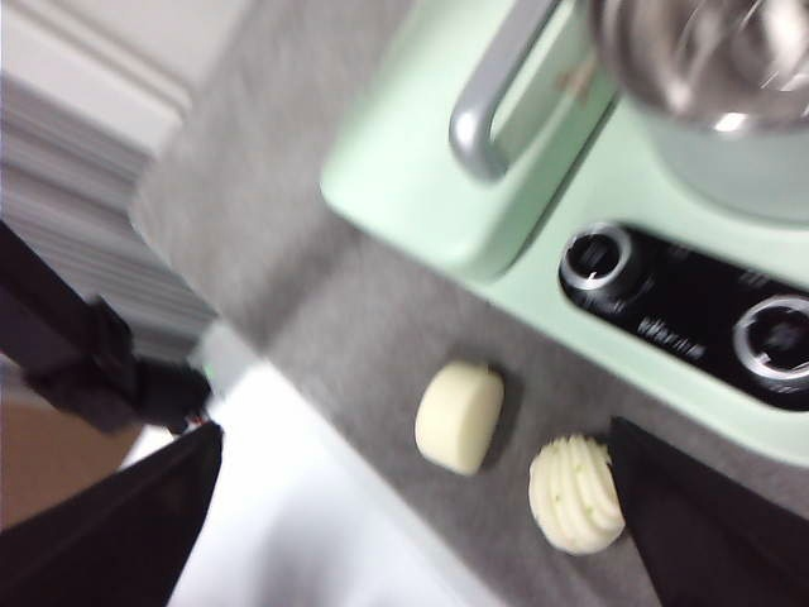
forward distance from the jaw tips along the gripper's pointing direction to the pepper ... not visible
